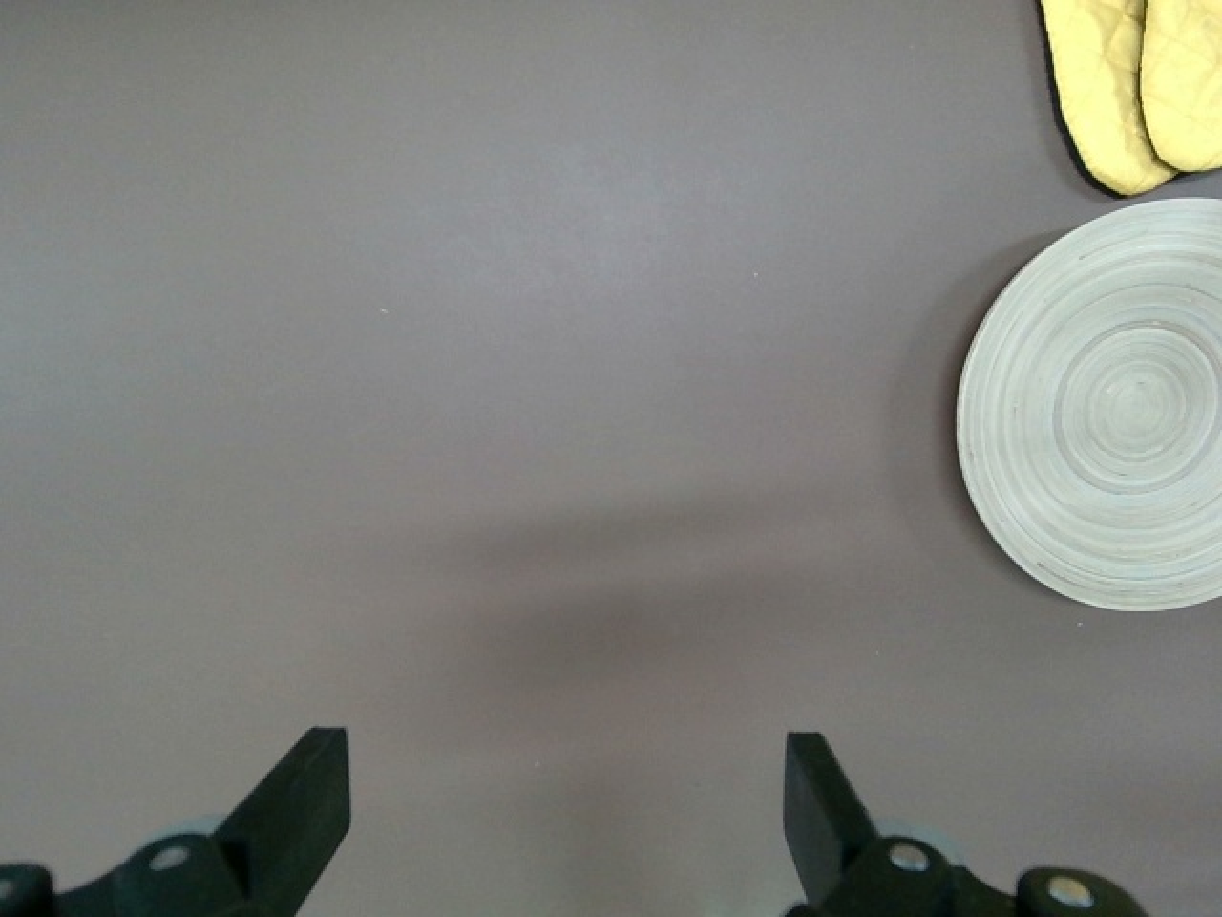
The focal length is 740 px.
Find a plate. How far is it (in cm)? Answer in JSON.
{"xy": [1089, 425], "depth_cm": 55.3}
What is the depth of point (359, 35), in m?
0.523
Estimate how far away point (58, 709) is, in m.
0.608
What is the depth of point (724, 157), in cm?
53.4
